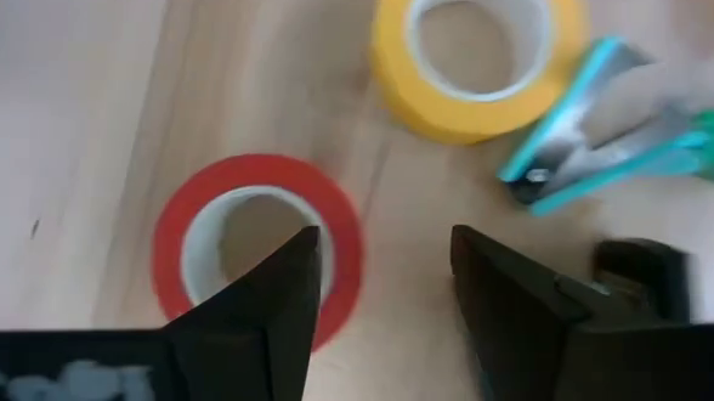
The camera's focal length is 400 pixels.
how much to nudge the hand left or right for the red tape roll near (260, 246)
No need to be exact.
=> Left 42mm.
Tell me how far into the scene the red tape roll near (260, 246) sits, measured from the camera. No need to be exact.
=> Roughly 128mm.
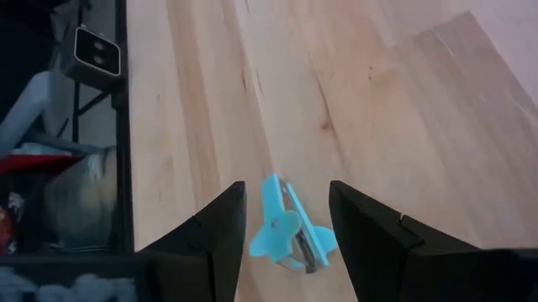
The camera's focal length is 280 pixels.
how much to nudge the hand left or right for the cyan staple remover near (284, 226)
No need to be exact.
=> Left 4mm.
Tell me how far into the scene the cyan staple remover near (284, 226) sits, measured from the camera. No need to be exact.
=> Roughly 118mm.
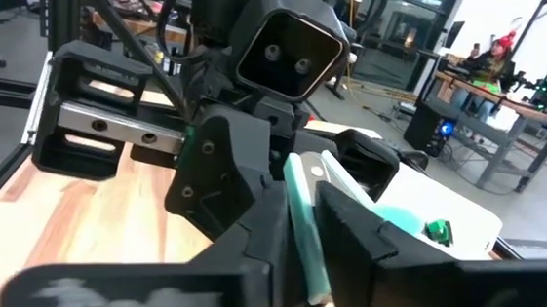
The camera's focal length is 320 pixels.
how much to nudge the hand left or right for the remover near (302, 226)
No need to be exact.
=> Left 3mm.
Tell me how far into the scene the remover near (302, 226) sits, measured from the camera. No need to be exact.
=> Roughly 99mm.
